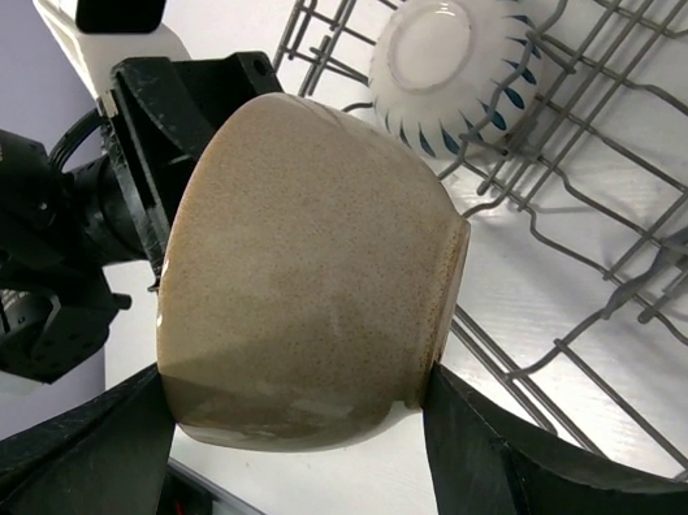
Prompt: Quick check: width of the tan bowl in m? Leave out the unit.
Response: 0.076

